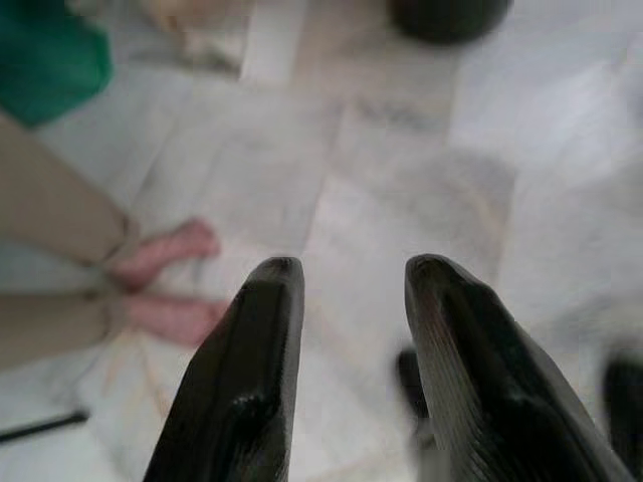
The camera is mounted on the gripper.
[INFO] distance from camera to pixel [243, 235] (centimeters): 77.5
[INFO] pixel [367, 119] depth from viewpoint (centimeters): 79.3
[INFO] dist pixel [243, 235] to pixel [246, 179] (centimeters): 11.6
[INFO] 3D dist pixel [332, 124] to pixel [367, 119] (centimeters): 6.9
